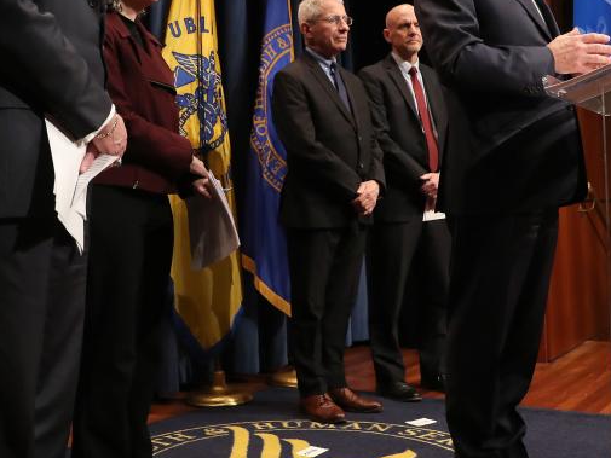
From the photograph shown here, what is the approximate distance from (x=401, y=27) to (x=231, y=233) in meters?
1.72

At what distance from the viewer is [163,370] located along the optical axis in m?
3.79

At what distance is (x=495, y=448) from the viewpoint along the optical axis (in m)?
2.23

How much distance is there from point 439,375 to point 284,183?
1.11 metres

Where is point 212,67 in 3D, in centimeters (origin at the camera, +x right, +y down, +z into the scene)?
(-42, -72, 385)

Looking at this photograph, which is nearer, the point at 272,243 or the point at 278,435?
the point at 278,435

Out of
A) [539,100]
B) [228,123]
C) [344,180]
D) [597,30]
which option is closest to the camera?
[539,100]

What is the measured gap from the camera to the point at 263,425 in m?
3.28

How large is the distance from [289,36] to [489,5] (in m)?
2.12

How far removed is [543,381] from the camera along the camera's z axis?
421cm

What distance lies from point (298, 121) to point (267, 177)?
0.65m

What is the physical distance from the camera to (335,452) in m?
2.88

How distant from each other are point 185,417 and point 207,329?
495mm

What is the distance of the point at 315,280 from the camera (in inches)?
137

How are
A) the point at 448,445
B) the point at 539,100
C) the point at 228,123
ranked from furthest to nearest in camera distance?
the point at 228,123 > the point at 448,445 > the point at 539,100

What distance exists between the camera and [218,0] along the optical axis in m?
4.30

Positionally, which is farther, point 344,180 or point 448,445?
point 344,180

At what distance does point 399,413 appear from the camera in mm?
3436

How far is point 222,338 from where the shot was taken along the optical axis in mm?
3894

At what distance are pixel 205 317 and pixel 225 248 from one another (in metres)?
1.23

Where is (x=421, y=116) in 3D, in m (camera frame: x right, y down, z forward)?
(0.53, -0.52, 4.00)

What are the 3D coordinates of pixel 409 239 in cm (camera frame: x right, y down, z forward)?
(45, 4, 388)

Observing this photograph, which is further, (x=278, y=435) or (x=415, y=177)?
(x=415, y=177)
